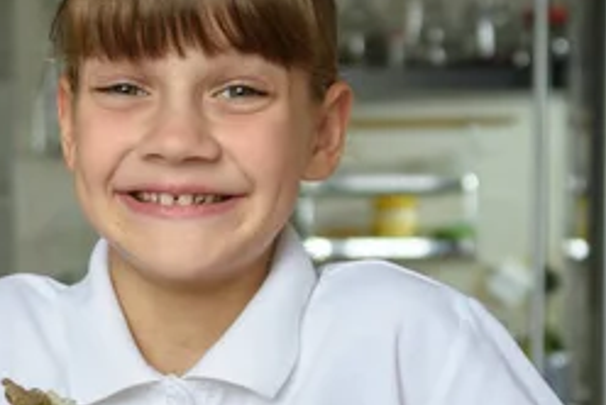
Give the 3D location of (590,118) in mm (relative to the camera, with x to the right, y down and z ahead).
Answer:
(429, -125, 3109)

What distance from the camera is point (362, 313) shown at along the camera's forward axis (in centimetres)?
154

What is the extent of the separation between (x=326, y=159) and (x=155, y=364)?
203 mm

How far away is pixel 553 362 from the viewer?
12.9 feet

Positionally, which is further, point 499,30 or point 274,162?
point 499,30

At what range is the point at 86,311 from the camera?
1504mm

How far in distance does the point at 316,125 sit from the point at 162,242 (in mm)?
176

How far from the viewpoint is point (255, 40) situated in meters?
1.39

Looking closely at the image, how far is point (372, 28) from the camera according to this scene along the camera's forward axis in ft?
16.5

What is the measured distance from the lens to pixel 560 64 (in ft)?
15.4

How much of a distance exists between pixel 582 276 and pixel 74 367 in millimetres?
1762

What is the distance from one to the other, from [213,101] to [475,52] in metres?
3.68

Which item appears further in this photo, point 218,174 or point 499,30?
point 499,30

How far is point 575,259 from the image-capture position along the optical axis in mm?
3195

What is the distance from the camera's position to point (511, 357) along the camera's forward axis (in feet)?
5.04

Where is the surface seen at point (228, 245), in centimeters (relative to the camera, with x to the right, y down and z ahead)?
(-5, 3, 140)

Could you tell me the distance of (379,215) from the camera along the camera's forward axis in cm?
516

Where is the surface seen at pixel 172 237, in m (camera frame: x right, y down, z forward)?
(-0.09, 0.02, 1.39)

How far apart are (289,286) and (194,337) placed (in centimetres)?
8

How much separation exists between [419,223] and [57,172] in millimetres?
996
